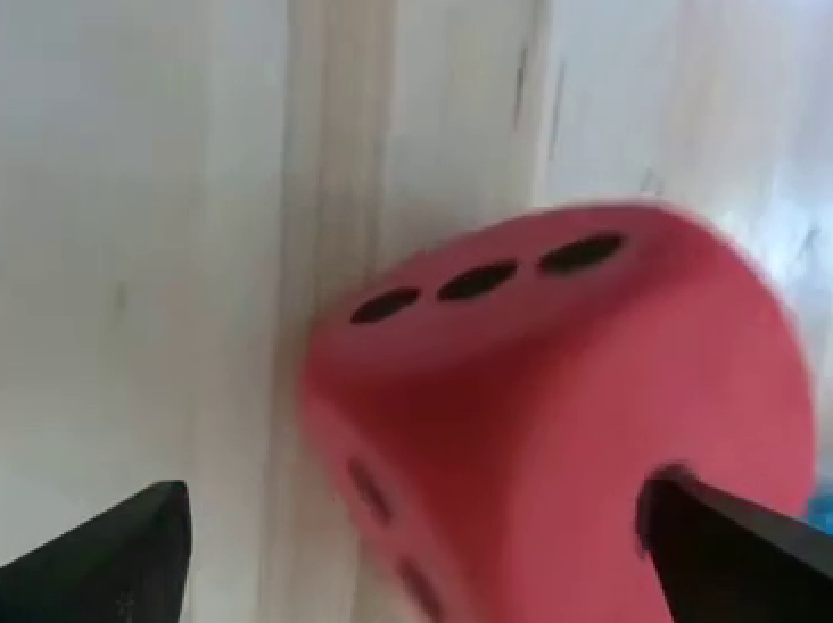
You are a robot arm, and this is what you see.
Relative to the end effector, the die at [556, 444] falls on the right.
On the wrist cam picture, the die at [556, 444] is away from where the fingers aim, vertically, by 0.7 cm up.
